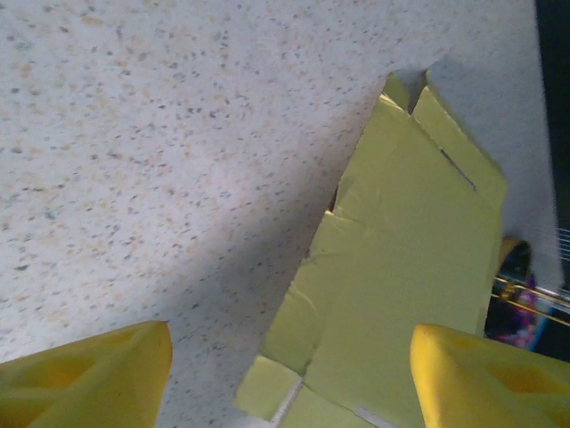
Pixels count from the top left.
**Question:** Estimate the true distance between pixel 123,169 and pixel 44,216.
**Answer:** 1.5 in

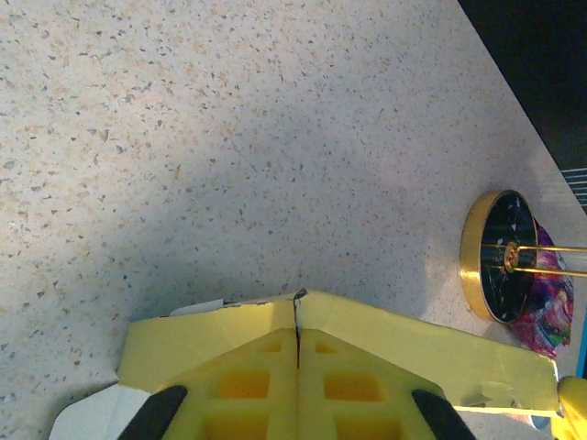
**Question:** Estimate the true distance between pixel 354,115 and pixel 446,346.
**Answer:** 7.8 in

